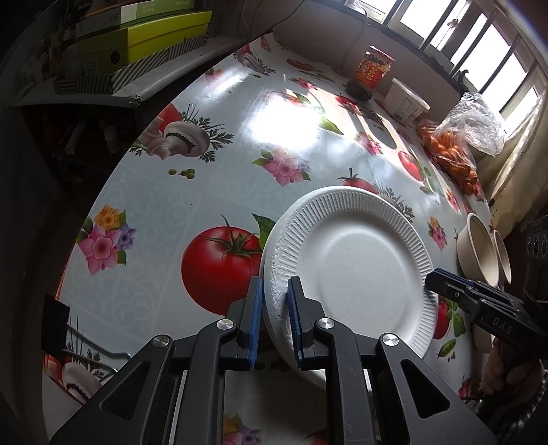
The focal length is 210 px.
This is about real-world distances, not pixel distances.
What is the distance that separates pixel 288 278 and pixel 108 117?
0.646 m

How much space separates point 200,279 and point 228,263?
24mm

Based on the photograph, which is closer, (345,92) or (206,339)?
(206,339)

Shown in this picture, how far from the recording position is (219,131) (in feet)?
0.679

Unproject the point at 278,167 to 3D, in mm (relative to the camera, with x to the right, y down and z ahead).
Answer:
(6, -62, 205)

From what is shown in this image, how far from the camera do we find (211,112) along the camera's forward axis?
0.219m

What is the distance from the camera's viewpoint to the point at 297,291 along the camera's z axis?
10.3 centimetres

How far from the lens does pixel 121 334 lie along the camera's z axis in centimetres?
10.3

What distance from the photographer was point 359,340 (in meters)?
0.070

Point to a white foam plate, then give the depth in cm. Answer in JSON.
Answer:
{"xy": [356, 270], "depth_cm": 15.7}

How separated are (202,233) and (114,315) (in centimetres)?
9.3

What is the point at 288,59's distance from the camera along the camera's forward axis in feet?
1.315

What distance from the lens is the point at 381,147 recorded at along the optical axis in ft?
0.970

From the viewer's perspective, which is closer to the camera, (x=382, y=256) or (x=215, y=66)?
(x=382, y=256)

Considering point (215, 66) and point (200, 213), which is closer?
point (200, 213)

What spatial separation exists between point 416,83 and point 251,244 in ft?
2.422

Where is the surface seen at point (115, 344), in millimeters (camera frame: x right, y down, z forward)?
(-109, 79, 98)

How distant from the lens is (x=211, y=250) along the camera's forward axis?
15.1 cm
